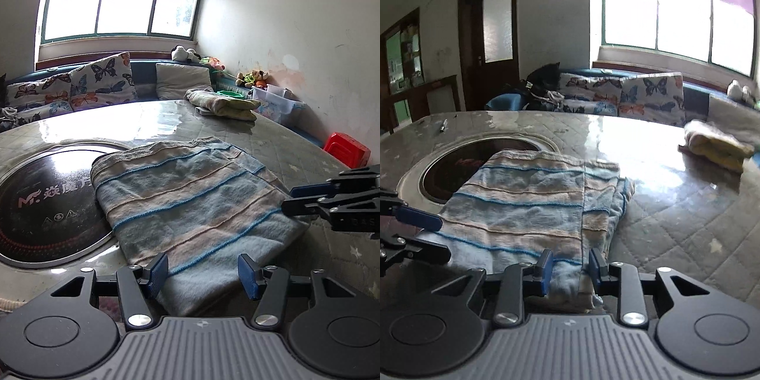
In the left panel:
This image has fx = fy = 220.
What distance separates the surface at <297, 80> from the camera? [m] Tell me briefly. It's 1.671 m away.
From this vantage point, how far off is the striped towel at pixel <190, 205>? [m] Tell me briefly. About 0.227 m.
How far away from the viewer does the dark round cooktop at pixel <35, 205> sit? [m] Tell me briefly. The camera is 0.229 m from the dark round cooktop at pixel <35, 205>.
